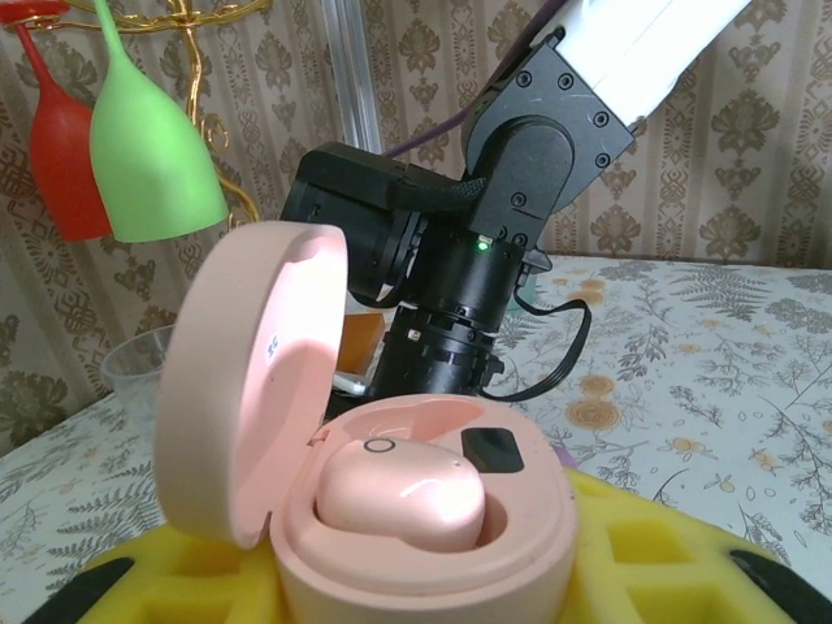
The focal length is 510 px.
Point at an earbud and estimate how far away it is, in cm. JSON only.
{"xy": [417, 493], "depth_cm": 5.7}
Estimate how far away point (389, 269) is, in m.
0.251
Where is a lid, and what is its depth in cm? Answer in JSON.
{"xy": [252, 351], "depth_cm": 4.8}
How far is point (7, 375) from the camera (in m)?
0.445
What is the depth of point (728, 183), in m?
0.627
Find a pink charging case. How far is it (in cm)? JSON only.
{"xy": [252, 458], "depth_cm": 6.3}
